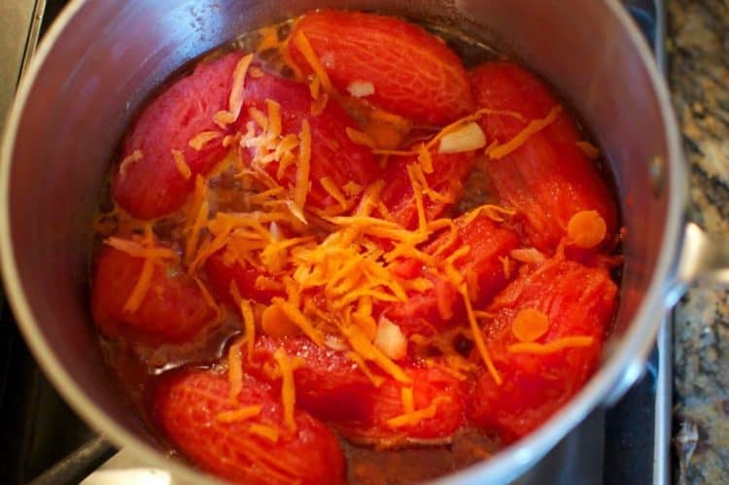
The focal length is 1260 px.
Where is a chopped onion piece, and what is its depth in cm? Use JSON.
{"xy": [463, 139], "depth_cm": 40.0}
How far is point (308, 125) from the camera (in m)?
0.40
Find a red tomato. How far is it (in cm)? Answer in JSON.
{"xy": [361, 397], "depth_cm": 36.8}
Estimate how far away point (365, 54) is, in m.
0.41
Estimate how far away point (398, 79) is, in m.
0.41
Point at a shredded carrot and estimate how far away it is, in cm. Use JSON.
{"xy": [480, 340], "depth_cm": 37.0}
